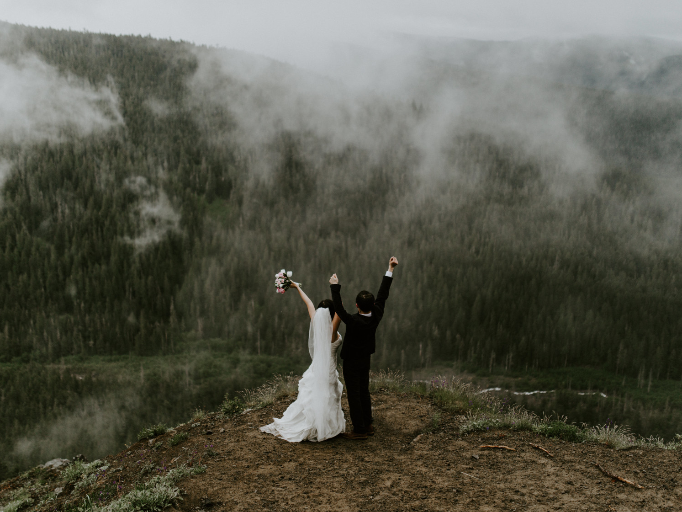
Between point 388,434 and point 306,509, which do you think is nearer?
point 306,509

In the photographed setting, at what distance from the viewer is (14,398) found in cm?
7747

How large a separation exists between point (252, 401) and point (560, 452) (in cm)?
977

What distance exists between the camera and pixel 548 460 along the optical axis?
9.20 metres

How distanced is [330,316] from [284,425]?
11.4 feet

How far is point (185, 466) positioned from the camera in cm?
962

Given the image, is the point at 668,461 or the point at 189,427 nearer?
the point at 668,461

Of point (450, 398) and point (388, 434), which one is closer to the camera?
point (388, 434)

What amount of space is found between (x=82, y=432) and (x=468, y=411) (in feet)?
305

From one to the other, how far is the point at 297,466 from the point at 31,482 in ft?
51.1

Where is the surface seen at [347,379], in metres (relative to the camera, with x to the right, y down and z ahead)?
(0.16, 3.19, 9.88)

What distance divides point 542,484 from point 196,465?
311 inches

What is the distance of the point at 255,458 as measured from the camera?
31.8 ft

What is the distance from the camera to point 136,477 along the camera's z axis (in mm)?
9988

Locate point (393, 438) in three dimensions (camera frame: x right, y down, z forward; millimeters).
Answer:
(1415, 5002, 10568)

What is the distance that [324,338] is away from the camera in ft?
32.9

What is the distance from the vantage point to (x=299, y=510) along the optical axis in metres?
7.46

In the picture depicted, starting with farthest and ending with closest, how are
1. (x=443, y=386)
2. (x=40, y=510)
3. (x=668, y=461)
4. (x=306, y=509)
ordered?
(x=443, y=386)
(x=40, y=510)
(x=668, y=461)
(x=306, y=509)

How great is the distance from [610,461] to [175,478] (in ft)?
32.6

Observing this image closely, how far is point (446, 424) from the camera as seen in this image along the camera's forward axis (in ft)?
38.2

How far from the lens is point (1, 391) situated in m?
77.6

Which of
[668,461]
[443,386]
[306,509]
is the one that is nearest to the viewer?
[306,509]

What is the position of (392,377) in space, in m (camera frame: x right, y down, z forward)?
(2.19, 5.30, 16.66)
